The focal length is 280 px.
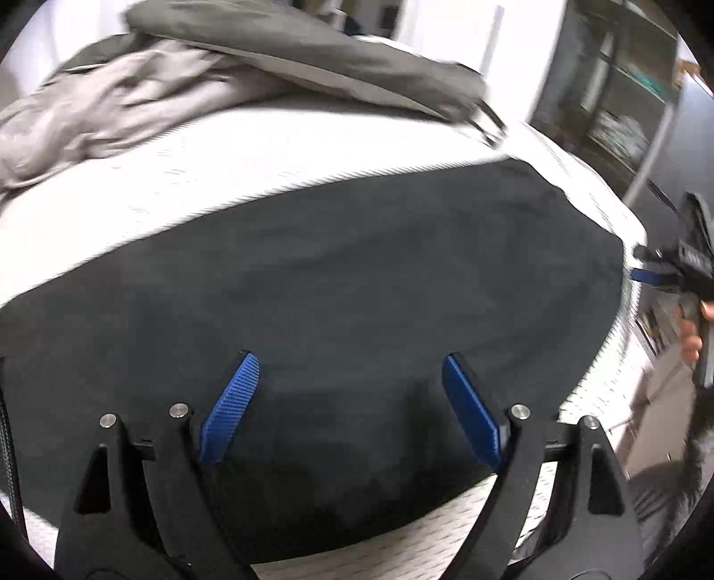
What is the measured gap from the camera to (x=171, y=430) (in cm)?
6.3

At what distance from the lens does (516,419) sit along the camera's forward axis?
0.071m

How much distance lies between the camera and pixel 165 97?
380 millimetres

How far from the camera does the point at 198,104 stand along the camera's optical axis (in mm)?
420

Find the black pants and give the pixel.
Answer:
(339, 286)

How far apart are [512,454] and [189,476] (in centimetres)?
8.6

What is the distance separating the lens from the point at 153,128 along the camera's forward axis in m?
0.387

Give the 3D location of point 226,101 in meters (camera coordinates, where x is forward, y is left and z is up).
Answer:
(0.462, 0.273, 0.413)

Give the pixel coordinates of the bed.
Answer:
(250, 147)

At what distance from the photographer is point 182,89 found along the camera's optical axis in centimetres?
38.9

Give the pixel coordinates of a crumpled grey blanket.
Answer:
(277, 58)

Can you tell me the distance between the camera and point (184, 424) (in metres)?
0.067

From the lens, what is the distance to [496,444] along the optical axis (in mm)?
65

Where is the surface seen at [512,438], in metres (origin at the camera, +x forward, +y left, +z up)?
(0.065, -0.050, -0.047)
